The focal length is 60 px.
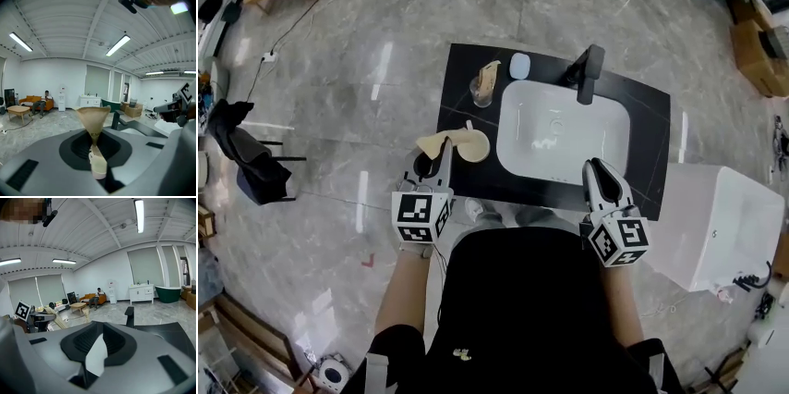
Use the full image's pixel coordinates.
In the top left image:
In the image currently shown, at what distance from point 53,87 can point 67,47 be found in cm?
198.3

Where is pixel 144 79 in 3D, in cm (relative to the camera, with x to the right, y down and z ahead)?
(379.0, -148.1, 391.4)

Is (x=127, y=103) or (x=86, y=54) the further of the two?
(x=127, y=103)

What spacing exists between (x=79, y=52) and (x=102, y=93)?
2.532m

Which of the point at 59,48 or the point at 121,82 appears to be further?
the point at 121,82

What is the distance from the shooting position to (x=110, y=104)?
9.605 feet

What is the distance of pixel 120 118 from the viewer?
476 mm

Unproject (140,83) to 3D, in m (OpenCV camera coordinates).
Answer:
(3.635, -1.266, 4.408)

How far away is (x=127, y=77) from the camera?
4.005 meters

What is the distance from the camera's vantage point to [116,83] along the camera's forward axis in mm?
3730

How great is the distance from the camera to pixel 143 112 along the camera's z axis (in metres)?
3.662

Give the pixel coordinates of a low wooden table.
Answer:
(18,110)

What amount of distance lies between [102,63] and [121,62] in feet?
3.621

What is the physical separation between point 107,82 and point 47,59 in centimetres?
366.4

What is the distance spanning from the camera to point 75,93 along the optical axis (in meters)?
2.860

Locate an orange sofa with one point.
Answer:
(30, 98)

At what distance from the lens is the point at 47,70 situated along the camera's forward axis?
214.7 cm

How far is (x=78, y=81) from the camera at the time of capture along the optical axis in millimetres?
2836

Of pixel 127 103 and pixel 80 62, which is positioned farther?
pixel 127 103
